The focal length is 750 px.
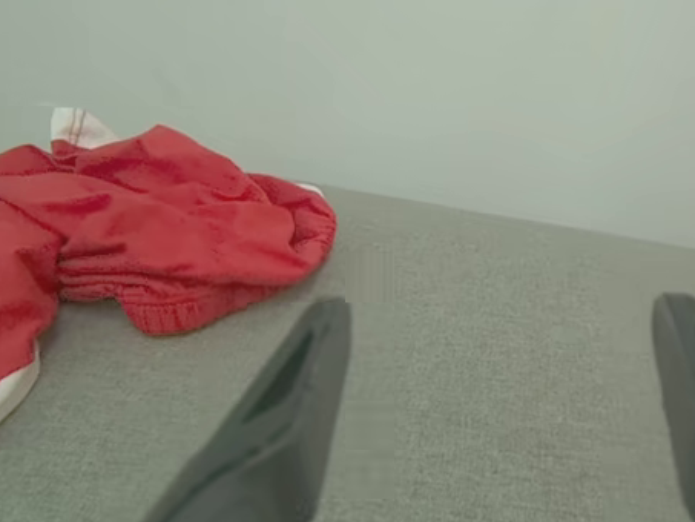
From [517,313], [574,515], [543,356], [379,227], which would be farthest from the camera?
[379,227]

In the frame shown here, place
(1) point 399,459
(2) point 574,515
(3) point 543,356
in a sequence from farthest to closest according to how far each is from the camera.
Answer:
(3) point 543,356 > (1) point 399,459 > (2) point 574,515

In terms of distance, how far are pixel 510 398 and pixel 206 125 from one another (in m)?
0.486

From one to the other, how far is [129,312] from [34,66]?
47.0 centimetres

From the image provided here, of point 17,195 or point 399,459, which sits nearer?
point 399,459

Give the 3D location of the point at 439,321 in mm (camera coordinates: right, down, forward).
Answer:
(46, 29, 356)

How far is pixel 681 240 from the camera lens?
2.140 feet

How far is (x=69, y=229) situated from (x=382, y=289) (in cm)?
14.5

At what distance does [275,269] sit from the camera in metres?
0.352

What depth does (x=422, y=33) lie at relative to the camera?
637 mm

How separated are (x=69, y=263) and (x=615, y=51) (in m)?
0.466

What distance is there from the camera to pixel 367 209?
494mm

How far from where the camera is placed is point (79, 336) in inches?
13.45

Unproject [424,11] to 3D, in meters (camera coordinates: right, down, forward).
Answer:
(0.068, -0.210, 0.631)

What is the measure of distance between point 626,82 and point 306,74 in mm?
279

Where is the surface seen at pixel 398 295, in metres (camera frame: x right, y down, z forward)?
(0.028, 0.017, 0.381)

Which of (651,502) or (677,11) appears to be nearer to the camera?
(651,502)

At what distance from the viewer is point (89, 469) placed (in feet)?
0.903

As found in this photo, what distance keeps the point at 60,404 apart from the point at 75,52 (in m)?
0.492

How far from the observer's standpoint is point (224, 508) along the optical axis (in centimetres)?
7.6

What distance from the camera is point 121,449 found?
0.926 ft

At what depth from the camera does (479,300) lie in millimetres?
377

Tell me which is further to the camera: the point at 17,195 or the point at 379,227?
the point at 379,227
